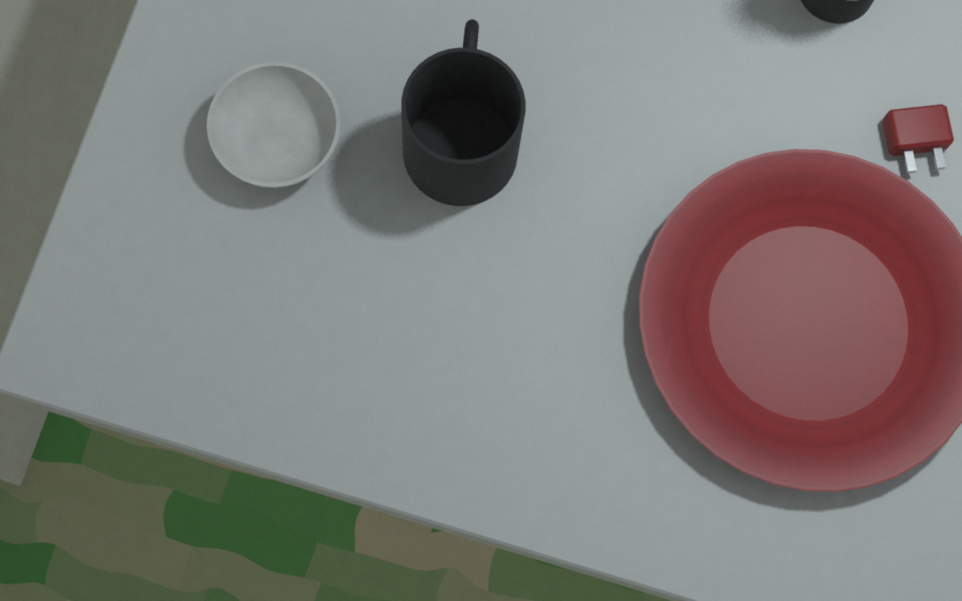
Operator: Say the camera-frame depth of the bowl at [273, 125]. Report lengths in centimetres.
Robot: 114.2 centimetres.
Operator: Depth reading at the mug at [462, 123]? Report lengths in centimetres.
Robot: 114.8 centimetres.
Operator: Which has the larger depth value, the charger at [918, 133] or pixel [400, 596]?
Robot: Pixel [400, 596].
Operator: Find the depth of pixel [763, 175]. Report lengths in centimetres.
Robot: 113.1 centimetres.
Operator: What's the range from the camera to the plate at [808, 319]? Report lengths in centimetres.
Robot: 111.9 centimetres.
